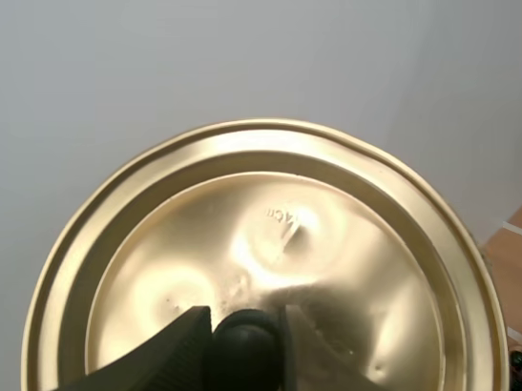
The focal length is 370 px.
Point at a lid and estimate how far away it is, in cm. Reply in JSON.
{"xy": [262, 214], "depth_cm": 14.3}
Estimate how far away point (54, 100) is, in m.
0.246
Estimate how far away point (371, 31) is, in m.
0.354
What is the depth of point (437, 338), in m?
0.133
